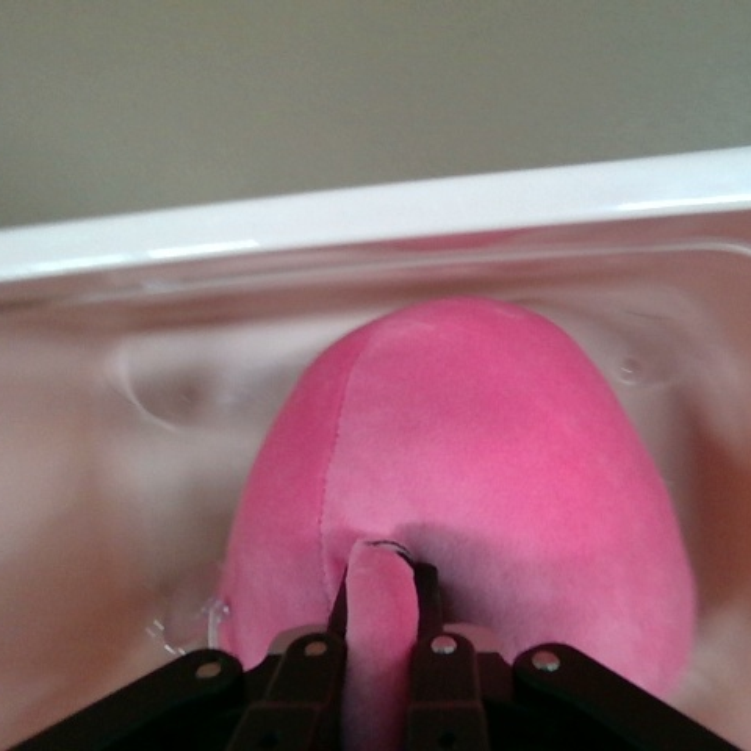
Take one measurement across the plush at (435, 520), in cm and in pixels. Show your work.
Physical size ≈ 13.5 cm
Opposite edges: (225, 562), (658, 476)
Size in pixels = √((658 − 225)² + (562 − 476)²) = 441 px
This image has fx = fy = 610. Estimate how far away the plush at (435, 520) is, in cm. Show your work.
Distance = focal length × physical size / size in pixels = 610 × 13.5 / 441 = 18.7 cm
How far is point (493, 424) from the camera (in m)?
0.172
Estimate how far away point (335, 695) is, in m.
0.103
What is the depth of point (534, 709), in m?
0.105
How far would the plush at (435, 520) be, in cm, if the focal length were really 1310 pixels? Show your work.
Distance = focal length × physical size / size in pixels = 1310 × 13.5 / 441 = 40.1 cm
